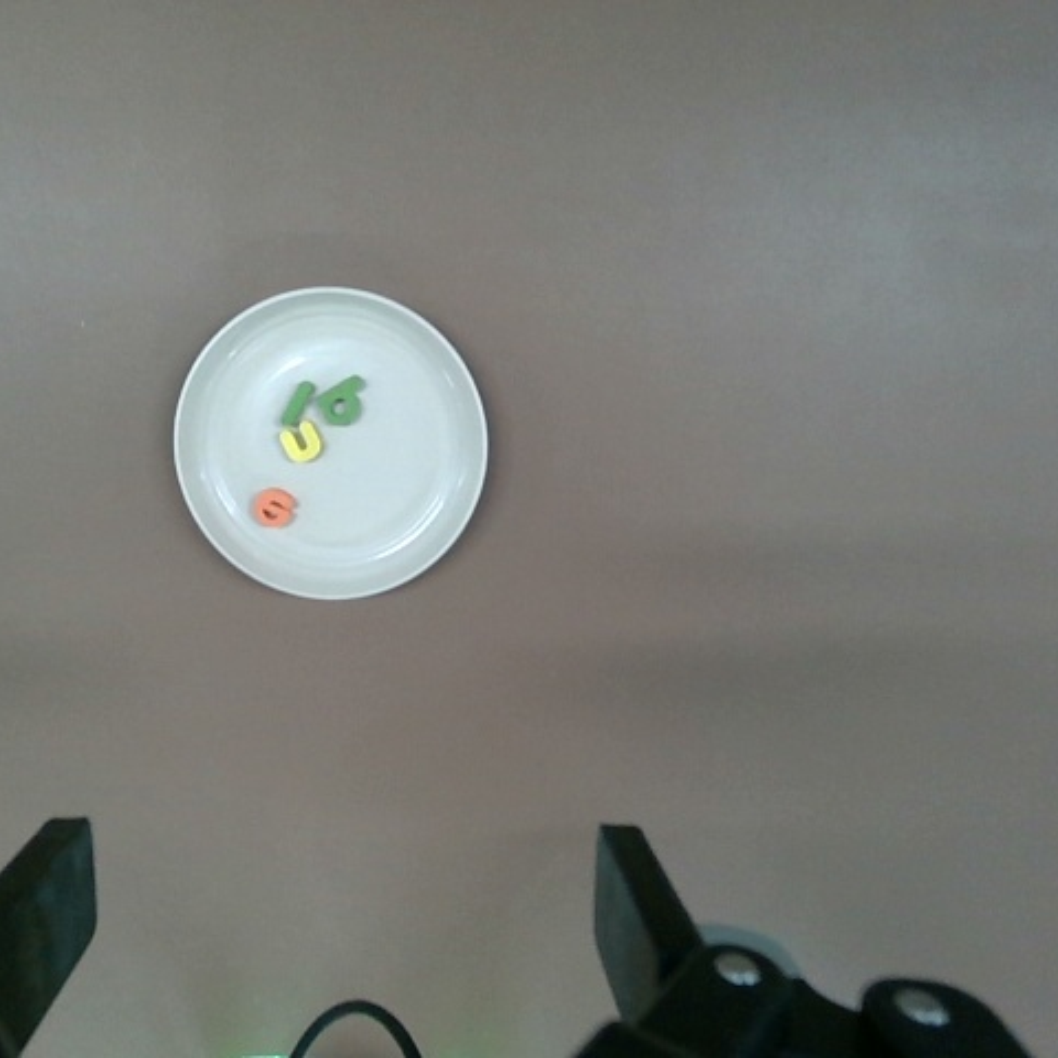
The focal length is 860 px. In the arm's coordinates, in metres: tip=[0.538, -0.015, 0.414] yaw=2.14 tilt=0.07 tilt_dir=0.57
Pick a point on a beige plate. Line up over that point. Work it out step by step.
Beige plate: pixel (404, 497)
Where the gripper would land: (386, 505)
Offset right in the image ≈ 0.012 m
Offset up in the image ≈ 0.005 m
Image right, in the arm's axes = (cos(yaw), sin(yaw)) = (cos(2.14), sin(2.14)) = (-0.539, 0.842)
Image up, in the arm's axes = (-sin(yaw), cos(yaw)) = (-0.842, -0.539)
Move = offset right × image right + offset up × image up = 0.012 × (-0.539, 0.842) + 0.005 × (-0.842, -0.539) = (-0.011, 0.007) m
Target = tip + move = (0.538, -0.015) + (-0.011, 0.007) = (0.527, -0.008) m
Length of the move = √((-0.011)² + 0.007²) = 0.013 m
Already lined up (within 0.02 m)? 0.013 < 0.02, so yes
